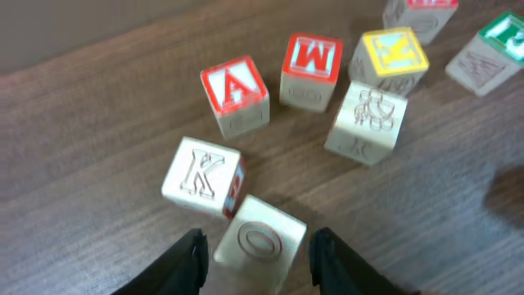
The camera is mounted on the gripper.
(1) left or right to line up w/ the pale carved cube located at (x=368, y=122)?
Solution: Right
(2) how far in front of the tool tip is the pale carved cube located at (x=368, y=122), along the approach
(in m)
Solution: 0.059 metres
